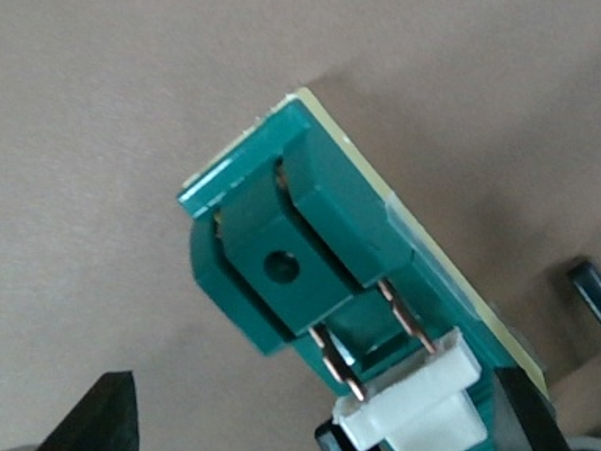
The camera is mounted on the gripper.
<question>Fingertips: closer than 8.6 centimeters to the switch located at (321, 235)? (yes/no)</question>
<answer>Yes</answer>
<question>Where is the toggle located at (415, 414) left-right relative to the gripper fingers, and how far in centimeters? Reply in plain English.</question>
<answer>Best guess: 2.6 centimeters right.</answer>
